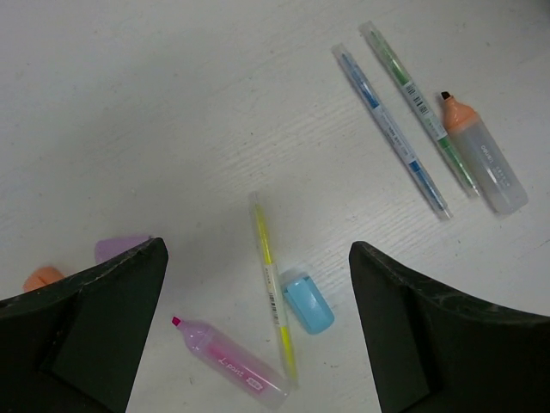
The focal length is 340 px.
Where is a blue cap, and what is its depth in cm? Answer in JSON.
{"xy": [312, 310], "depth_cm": 24.5}
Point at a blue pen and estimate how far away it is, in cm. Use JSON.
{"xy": [359, 82], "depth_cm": 25.0}
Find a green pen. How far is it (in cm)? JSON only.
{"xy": [387, 55], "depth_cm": 25.1}
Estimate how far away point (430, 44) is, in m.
0.25
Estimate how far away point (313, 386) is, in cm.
26.3
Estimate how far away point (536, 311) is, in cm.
26.5
